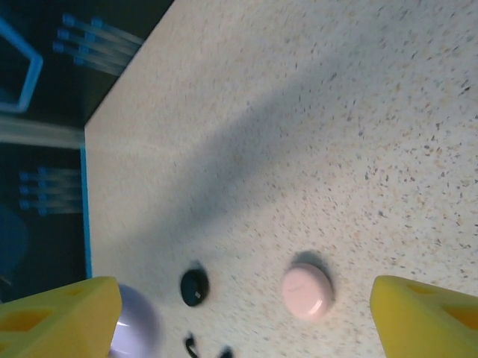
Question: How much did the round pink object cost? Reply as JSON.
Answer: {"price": null, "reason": "The photo can't show what it cost."}

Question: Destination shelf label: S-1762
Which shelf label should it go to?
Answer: It should go to shelf label S-1762.

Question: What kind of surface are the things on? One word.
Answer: Speckled

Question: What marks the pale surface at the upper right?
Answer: It is dotted with many small brown and grey specks.

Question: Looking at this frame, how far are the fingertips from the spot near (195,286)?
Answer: 30.1 centimetres

